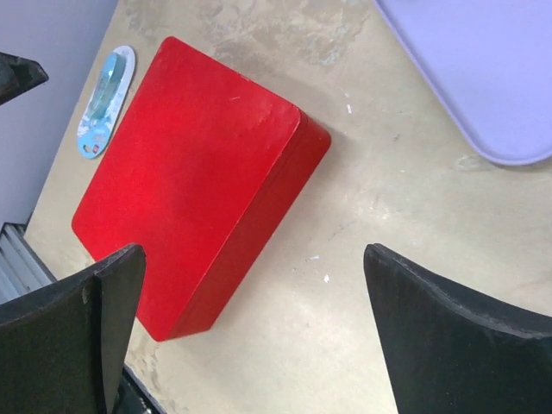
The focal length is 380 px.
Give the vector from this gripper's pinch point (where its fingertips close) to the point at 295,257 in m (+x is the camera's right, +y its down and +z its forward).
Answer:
(0.027, 0.030, 0.206)

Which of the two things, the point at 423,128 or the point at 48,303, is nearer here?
the point at 48,303

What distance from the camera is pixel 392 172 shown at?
0.322m

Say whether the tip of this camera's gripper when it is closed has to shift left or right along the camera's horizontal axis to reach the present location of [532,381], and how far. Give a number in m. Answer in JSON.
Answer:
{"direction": "right", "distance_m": 0.050}

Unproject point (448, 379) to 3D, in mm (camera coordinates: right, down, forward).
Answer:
(39, 39, 86)

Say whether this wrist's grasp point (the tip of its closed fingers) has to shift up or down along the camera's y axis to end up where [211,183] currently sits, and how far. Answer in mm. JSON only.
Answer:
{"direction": "up", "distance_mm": 39}

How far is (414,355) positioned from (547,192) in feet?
0.755

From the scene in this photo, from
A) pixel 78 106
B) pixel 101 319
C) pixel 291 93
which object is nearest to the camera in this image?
pixel 101 319

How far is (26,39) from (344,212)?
520 millimetres

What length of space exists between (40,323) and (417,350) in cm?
9.3

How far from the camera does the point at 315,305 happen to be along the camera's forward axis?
1.116 feet

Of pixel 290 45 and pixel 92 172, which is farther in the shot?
pixel 92 172

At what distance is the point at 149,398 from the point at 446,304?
43.0cm

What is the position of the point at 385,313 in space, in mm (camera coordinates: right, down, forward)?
(37, 36, 127)

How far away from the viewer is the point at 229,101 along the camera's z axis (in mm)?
333

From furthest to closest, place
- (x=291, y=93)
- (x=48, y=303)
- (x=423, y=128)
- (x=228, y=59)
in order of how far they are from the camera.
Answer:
(x=228, y=59), (x=291, y=93), (x=423, y=128), (x=48, y=303)

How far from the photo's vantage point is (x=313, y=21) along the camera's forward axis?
379 mm

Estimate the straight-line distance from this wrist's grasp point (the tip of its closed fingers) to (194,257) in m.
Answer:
0.193

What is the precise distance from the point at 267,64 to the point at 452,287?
13.76 inches

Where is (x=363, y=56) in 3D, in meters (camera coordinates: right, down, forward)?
(0.080, -0.138, 0.349)

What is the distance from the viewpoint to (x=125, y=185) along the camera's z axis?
386 mm

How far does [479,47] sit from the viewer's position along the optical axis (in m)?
0.300

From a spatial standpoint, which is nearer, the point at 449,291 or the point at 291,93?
the point at 449,291

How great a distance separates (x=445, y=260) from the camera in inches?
11.60

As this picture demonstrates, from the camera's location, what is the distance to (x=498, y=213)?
28.2cm

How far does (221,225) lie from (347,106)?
0.159m

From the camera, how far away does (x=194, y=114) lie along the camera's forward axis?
35.3cm
